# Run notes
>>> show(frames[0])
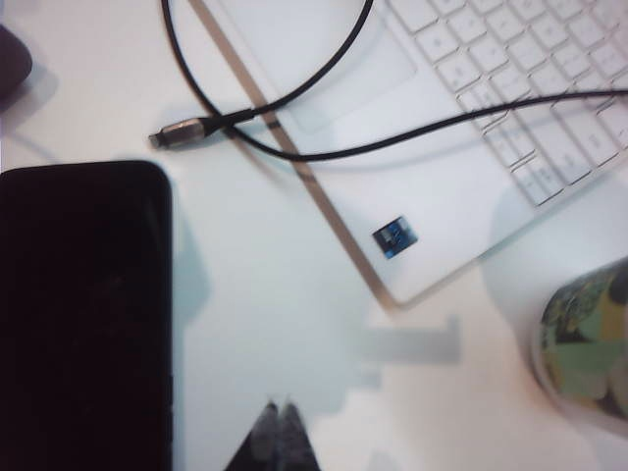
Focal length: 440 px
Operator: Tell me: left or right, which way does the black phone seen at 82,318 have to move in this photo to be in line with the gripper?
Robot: right
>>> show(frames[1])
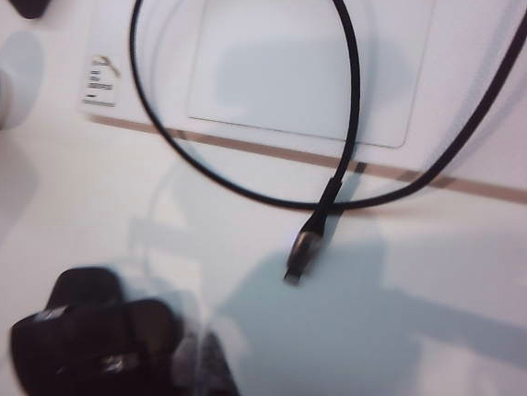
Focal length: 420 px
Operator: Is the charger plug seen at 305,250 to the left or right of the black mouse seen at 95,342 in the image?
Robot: right
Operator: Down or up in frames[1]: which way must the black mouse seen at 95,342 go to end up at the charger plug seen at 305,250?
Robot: up
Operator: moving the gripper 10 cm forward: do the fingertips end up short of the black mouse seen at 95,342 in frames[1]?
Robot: no
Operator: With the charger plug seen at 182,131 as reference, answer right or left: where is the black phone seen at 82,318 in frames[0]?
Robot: left
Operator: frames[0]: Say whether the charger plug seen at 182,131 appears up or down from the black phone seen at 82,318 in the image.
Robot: up
